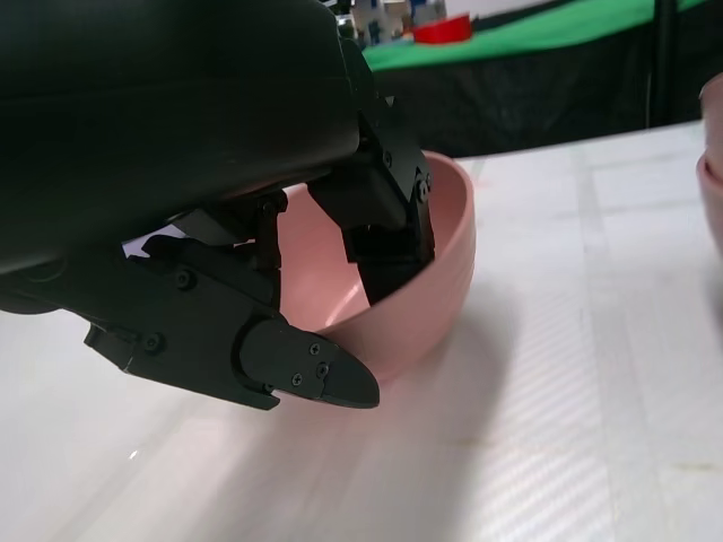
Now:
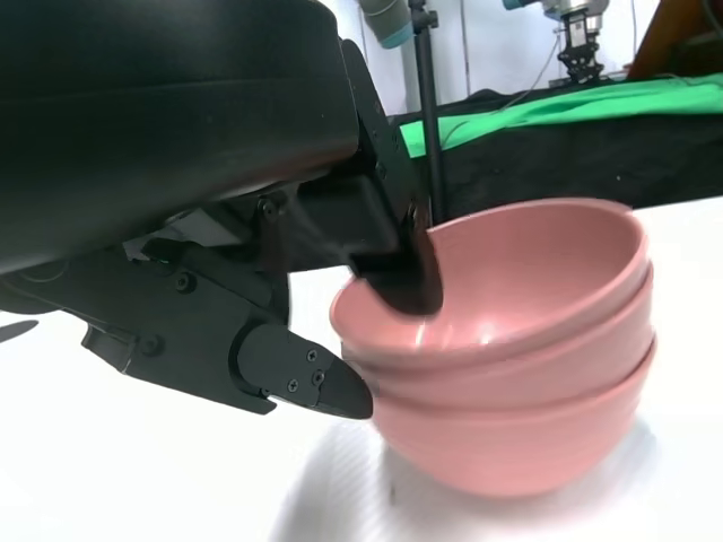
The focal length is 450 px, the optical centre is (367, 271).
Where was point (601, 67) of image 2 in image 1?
out of view
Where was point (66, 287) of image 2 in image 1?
on the gripper
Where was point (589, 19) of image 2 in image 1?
out of view
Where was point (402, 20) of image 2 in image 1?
out of view
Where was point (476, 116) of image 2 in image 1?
out of view
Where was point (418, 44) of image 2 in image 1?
out of view
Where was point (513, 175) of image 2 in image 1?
out of view
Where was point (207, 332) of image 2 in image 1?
on the gripper
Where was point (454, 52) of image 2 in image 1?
out of view
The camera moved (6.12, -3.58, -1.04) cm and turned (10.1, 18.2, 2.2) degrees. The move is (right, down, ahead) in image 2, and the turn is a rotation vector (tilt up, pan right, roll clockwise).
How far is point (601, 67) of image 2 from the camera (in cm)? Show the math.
Match in image 1: out of view, so can't triangulate
Depth by eye ≈ 116.9 cm
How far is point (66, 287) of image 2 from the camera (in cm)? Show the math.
Match in image 1: it moves with the camera, so can't triangulate
Depth by eye ≈ 7.2 cm
